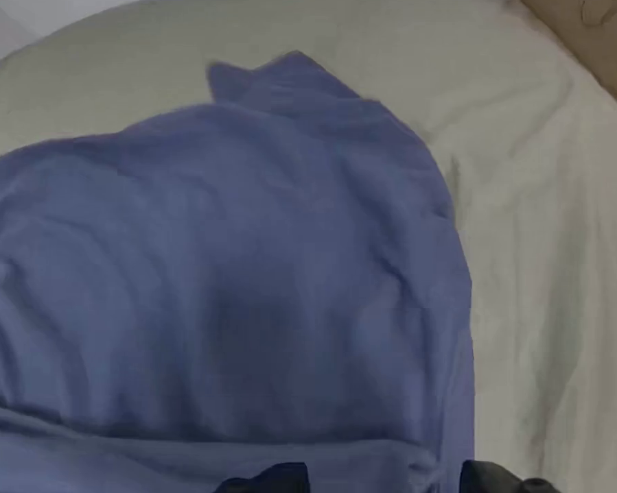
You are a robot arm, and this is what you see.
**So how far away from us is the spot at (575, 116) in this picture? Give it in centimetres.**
33.4

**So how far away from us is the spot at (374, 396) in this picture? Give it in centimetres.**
19.5

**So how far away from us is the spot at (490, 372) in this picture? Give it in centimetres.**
18.1

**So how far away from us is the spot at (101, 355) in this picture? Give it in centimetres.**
22.9

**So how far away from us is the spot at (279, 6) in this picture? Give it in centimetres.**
59.0

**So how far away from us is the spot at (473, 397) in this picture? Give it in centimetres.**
17.4

